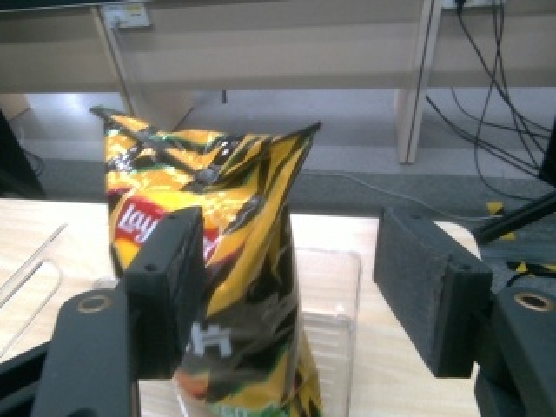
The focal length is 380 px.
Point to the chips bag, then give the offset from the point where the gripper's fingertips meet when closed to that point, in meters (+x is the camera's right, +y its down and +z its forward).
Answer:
(237,200), offset (-0.023, -0.011, 0.075)

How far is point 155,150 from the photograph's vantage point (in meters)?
0.211

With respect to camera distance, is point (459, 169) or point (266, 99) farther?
point (266, 99)

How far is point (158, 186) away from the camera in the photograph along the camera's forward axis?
0.201 meters

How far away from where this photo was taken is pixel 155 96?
1.702 m

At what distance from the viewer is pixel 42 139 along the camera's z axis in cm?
196.7

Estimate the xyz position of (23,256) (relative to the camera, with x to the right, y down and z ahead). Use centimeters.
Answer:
(-28.4, 5.3, 40.4)

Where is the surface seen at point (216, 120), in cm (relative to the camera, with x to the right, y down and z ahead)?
(-32.6, -46.2, 197.5)

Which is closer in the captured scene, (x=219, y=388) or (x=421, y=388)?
(x=219, y=388)

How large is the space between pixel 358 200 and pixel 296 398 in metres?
1.249

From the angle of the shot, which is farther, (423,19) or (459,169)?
(459,169)

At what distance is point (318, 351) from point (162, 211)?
18.0cm

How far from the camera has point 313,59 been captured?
4.454 ft

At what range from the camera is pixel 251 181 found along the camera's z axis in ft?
0.622

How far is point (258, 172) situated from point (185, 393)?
13.7cm

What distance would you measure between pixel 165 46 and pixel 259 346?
1.464 metres

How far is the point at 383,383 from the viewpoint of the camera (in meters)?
0.275

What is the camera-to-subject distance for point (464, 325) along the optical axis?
74mm
